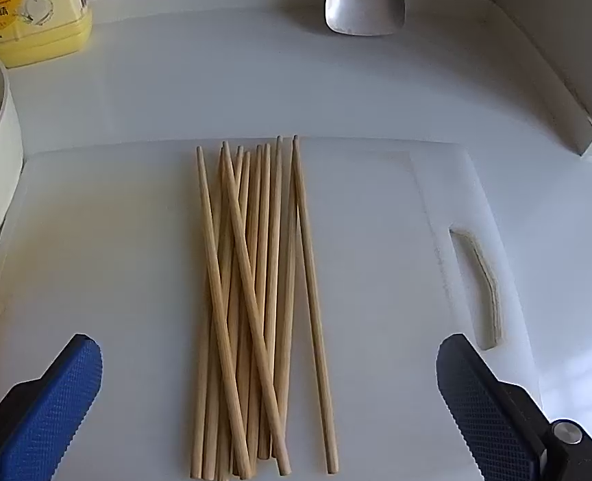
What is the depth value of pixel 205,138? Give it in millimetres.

344 mm.

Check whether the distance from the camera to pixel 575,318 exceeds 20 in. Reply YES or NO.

NO.

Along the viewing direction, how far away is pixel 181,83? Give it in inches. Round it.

15 in.

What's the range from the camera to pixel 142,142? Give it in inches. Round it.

13 in.

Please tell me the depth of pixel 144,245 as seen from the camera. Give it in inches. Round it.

11 in.

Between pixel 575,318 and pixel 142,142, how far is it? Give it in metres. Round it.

0.38 m.

